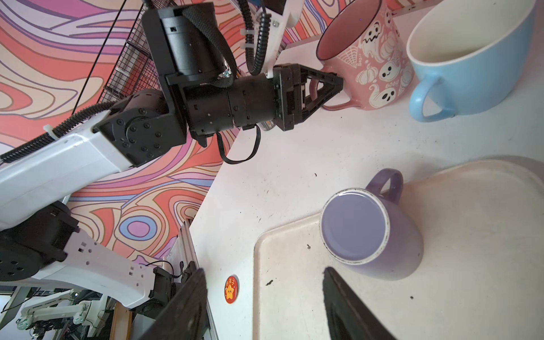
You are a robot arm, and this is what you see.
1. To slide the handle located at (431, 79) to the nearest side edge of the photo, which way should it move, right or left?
right
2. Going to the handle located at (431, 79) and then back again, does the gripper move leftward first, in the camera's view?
no
